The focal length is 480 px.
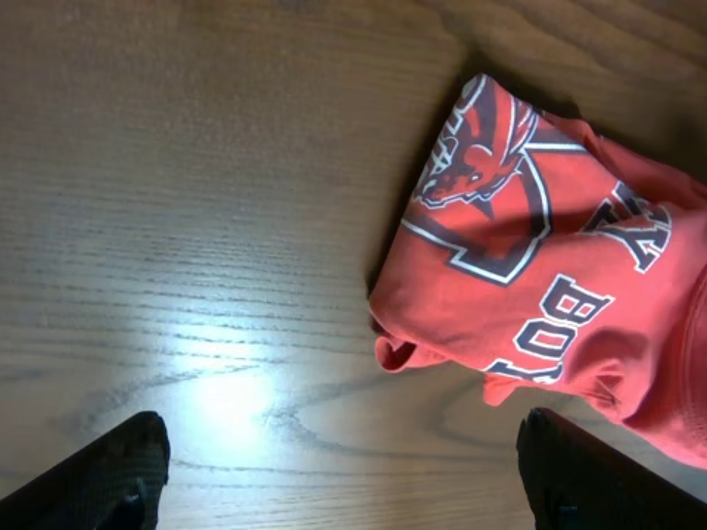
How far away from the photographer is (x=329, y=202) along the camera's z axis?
9.68 inches

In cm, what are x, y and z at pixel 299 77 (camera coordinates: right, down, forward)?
(-2.5, -8.7, 22.1)

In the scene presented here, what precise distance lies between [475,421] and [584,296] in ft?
0.429

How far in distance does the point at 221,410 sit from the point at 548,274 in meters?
0.191

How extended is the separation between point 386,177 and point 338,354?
0.105m

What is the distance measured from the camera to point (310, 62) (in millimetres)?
220

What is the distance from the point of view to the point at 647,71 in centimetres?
27.4

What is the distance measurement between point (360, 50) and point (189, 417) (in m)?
0.213

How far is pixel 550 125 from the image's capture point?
23.4 cm

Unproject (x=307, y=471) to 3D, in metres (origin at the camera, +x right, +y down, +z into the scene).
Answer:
(-0.030, 0.132, 0.303)

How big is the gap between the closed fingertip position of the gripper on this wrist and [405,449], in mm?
245

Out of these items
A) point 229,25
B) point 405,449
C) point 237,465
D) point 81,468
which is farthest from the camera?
point 405,449

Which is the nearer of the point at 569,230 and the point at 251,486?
the point at 569,230

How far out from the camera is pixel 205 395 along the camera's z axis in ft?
0.866

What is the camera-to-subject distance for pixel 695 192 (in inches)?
10.43

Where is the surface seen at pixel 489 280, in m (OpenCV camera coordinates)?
(0.069, 0.008, 0.245)

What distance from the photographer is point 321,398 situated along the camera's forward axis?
28.7 cm

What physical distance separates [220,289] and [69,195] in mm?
81

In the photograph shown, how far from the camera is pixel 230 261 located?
242mm

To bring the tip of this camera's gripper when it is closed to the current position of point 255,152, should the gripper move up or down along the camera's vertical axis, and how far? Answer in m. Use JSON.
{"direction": "up", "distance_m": 0.088}

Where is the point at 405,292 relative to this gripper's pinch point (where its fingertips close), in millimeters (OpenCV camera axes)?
(29, -20, 154)

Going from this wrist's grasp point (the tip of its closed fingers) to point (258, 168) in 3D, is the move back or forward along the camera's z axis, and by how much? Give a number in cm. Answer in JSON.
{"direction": "forward", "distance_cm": 13.5}

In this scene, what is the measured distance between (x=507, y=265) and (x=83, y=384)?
225 millimetres

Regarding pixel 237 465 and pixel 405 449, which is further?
pixel 405 449

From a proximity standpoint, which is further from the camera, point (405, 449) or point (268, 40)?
point (405, 449)

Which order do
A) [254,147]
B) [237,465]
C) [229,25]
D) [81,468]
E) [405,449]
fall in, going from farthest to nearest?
[405,449] > [237,465] > [254,147] > [229,25] > [81,468]

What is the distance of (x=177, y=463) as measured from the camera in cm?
27.4
